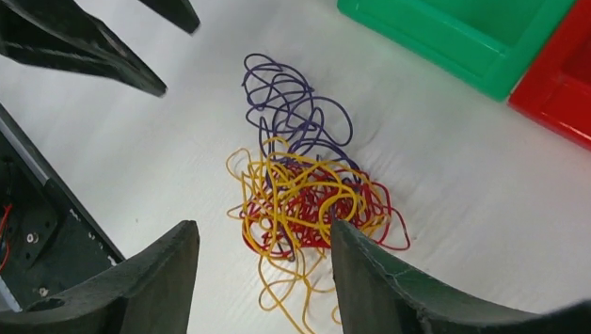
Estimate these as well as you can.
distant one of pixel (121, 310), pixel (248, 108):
Pixel (248, 108)
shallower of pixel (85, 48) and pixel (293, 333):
Pixel (85, 48)
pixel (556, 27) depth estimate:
0.196 meters
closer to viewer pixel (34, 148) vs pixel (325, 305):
Pixel (325, 305)
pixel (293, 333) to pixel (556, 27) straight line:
0.235 meters
